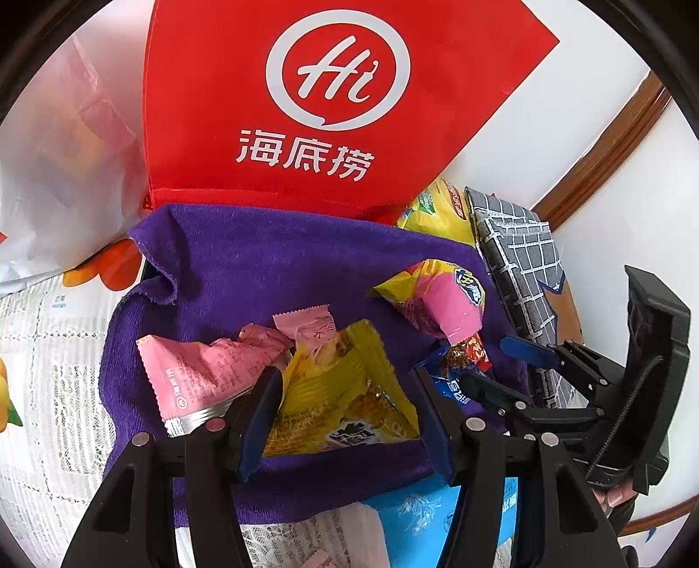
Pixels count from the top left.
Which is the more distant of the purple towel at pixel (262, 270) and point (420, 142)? the purple towel at pixel (262, 270)
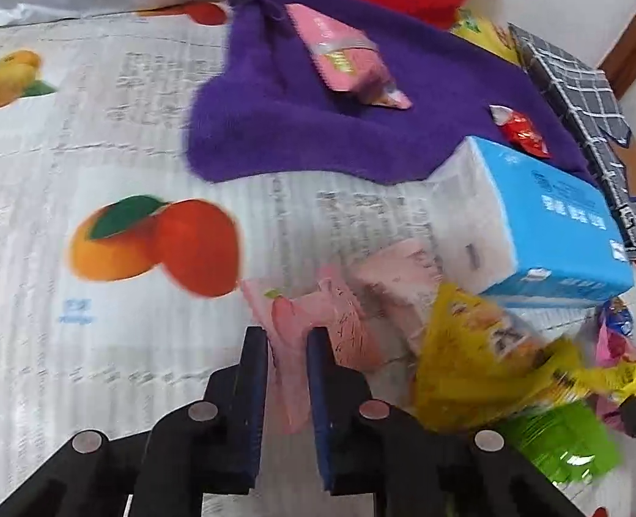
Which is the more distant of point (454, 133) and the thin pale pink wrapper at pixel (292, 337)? point (454, 133)
